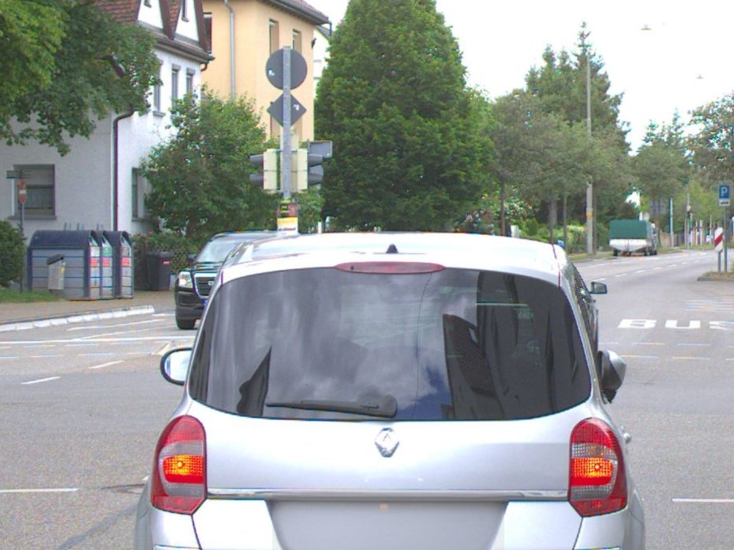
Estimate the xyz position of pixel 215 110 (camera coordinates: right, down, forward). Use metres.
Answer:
(-4.14, -4.46, 74.29)

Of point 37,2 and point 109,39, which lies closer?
point 37,2

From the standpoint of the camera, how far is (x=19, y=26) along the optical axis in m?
56.2

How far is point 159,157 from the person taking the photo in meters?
74.8

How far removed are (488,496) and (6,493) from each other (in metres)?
8.92

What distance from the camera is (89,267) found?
208ft

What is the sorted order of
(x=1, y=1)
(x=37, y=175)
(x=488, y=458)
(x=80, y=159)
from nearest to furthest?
1. (x=488, y=458)
2. (x=1, y=1)
3. (x=37, y=175)
4. (x=80, y=159)

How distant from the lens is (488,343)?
8.22 m

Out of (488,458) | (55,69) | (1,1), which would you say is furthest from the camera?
(55,69)

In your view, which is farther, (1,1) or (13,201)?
(13,201)

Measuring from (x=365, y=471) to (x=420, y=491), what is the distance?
0.22 meters

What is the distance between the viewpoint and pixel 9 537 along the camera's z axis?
14148mm

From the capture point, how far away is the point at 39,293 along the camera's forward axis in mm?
60395

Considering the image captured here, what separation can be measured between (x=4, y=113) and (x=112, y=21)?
205 inches

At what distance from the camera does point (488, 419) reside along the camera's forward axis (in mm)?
8212

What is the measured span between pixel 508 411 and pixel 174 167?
68.1m

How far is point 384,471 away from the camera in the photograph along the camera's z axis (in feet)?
26.9

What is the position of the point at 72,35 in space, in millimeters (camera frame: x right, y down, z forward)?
(-6403, -5179, 59218)

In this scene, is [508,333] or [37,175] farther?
[37,175]

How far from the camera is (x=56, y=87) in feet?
199

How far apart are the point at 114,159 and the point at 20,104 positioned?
40.8 ft

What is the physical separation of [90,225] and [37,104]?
12179 mm

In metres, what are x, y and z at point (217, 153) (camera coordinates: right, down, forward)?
(-4.11, -3.32, 74.52)
